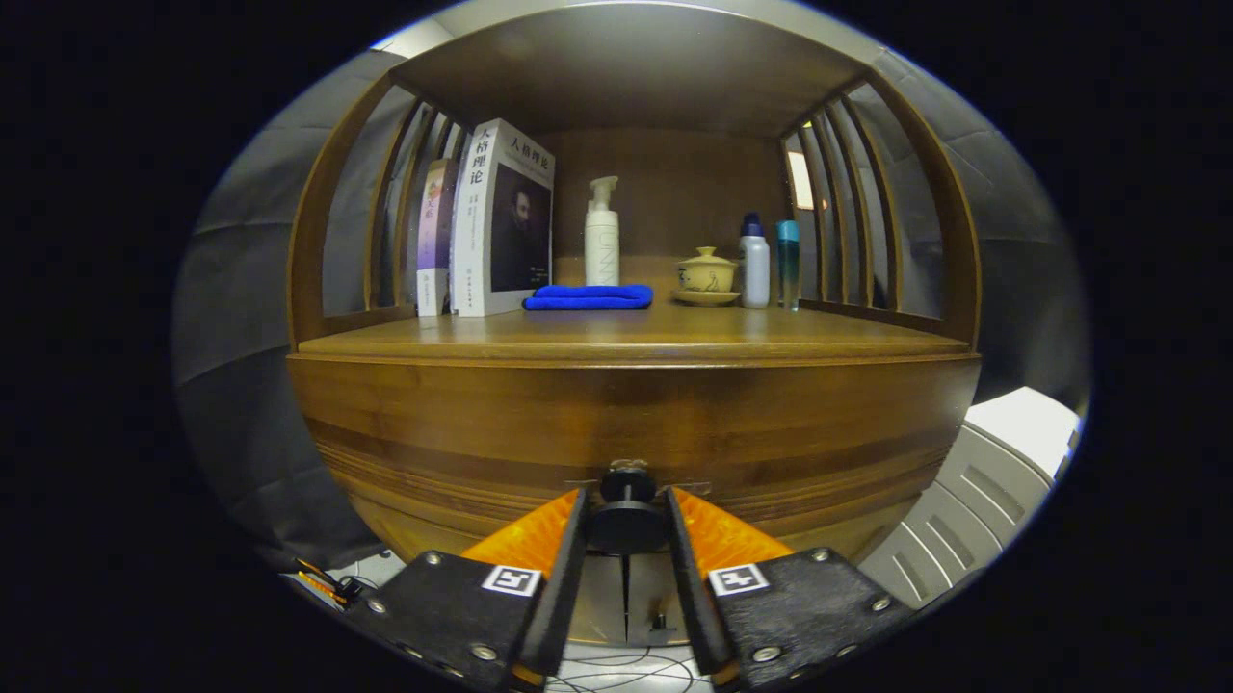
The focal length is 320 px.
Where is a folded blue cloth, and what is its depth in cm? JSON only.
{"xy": [588, 296], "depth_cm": 33.7}
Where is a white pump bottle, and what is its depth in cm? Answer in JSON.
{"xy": [602, 236], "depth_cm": 35.9}
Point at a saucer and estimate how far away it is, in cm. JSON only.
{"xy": [707, 299], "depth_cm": 35.6}
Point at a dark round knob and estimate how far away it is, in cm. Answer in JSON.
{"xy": [628, 515], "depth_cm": 11.3}
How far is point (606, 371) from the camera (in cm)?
14.1
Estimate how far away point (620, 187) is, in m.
0.436
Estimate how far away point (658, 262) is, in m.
0.470
